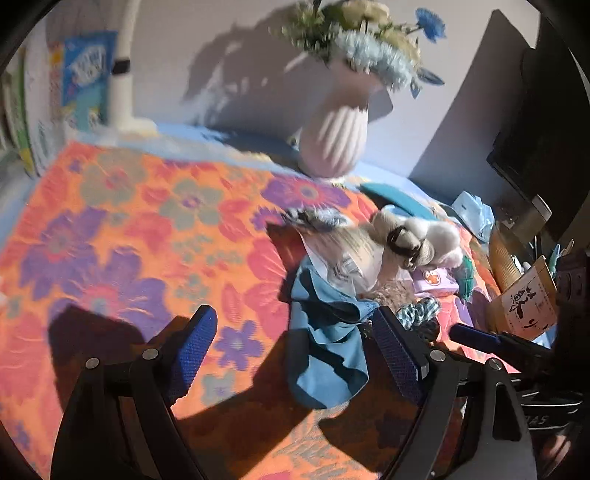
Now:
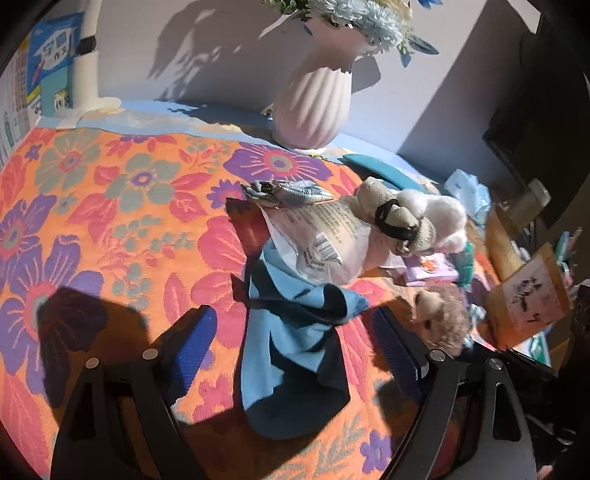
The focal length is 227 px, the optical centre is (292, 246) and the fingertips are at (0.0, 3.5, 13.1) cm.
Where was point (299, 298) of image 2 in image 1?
[330, 303]
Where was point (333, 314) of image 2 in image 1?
[354, 315]
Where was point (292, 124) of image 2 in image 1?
[318, 157]
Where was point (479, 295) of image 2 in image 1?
[481, 305]
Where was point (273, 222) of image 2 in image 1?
[308, 244]
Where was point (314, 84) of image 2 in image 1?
[337, 121]
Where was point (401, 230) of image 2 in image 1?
[407, 250]
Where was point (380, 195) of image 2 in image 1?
[391, 222]
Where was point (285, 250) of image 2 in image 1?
[318, 266]
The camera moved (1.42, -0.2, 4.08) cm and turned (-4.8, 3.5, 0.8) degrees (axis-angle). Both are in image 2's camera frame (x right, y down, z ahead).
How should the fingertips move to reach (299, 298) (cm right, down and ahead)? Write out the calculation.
In image 1: (330, 303)
Lens distortion: too large to triangulate
Estimated depth ≈ 11.8 cm
Right of the camera = (x - centre x) · depth / focal length = (299 - 292) · 11.8 / 227 = 0.4 cm
Down from the camera = (y - centre y) · depth / focal length = (298 - 246) · 11.8 / 227 = 2.7 cm
From the fingertips = (right, down, depth) - fingertips = (0.4, 2.7, 11.8) - (0.0, 3.5, 13.1) = (0.4, -0.8, -1.3) cm
Between the fingers? maybe
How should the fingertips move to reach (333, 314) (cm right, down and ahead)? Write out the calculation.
In image 1: (354, 315)
Lens distortion: too large to triangulate
Estimated depth ≈ 12.2 cm
Right of the camera ≈ 2.3 cm
Down from the camera ≈ 3.8 cm
From the fingertips = (right, down, depth) - fingertips = (2.3, 3.8, 12.2) - (0.0, 3.5, 13.1) = (2.3, 0.3, -0.9) cm
Between the fingers? maybe
